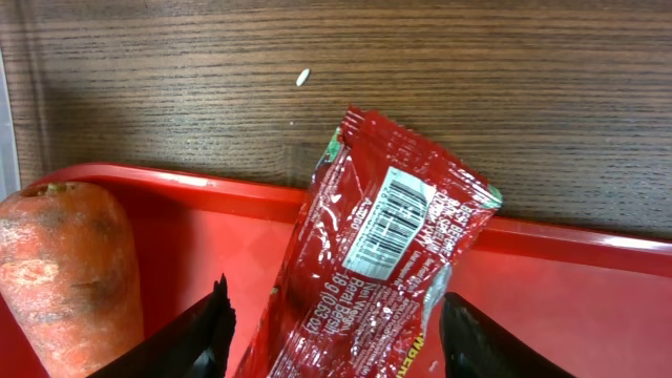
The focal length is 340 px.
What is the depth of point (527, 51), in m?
0.123
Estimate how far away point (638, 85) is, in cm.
12.3
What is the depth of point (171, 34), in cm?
12.8
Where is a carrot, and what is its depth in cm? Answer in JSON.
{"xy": [68, 260], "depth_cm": 9.6}
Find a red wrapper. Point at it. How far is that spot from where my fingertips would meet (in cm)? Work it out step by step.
Where the fingertips would meet: pixel (333, 310), depth: about 9.5 cm
Red wrapper: pixel (400, 206), depth: about 10.4 cm
Forward = object depth - fingertip depth = 10.4 - 9.5 = 0.9 cm
Right of the fingertips: about 2.0 cm
Down from the fingertips: about -2.9 cm
Total distance = sqrt(forward^2 + right^2 + down^2) = sqrt(0.9^2 + 2.0^2 + (-2.9)^2) = 3.6 cm
